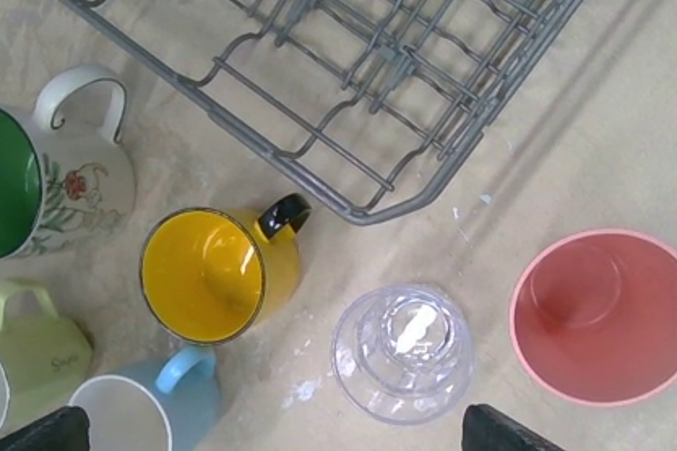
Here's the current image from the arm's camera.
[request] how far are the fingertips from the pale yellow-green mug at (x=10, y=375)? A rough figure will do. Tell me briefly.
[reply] The gap is 34 cm.
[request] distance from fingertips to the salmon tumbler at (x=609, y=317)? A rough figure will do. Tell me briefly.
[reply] Roughly 32 cm.
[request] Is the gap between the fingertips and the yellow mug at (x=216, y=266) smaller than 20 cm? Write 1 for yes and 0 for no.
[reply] 0
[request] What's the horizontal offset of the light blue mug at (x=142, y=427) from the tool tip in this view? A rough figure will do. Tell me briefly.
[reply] Best guess: 11 cm left.
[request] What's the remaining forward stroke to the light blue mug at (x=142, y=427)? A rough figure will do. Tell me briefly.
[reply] Approx. 17 cm.
